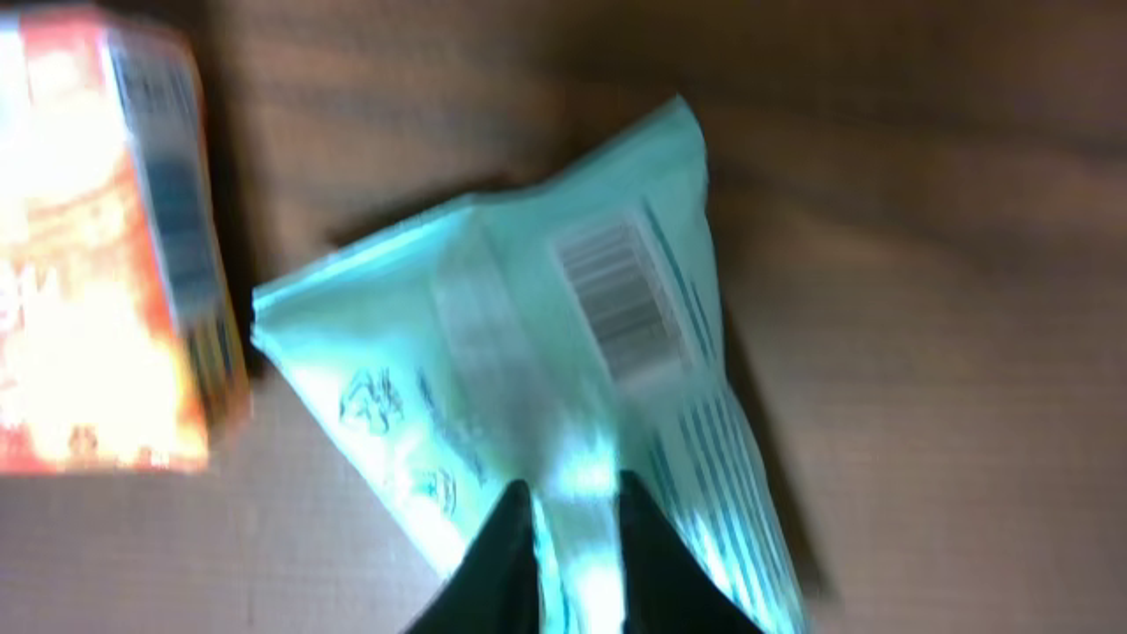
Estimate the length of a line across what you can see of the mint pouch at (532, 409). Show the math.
Actual size: about 7.7 cm
Opposite edges: (342, 450), (722, 369)
Size in the image = sqrt((722 - 342)^2 + (450 - 369)^2) = 389 px
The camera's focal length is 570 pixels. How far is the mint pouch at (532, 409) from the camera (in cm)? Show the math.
Distance from the camera = focal length * actual size / size in the image = 570 * 7.7 / 389 = 11.3 cm
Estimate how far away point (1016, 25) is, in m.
0.096
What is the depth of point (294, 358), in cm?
10.8
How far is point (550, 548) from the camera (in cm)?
10.2
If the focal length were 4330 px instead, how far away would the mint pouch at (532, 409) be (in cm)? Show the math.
Distance from the camera = focal length * actual size / size in the image = 4330 * 7.7 / 389 = 85.7 cm
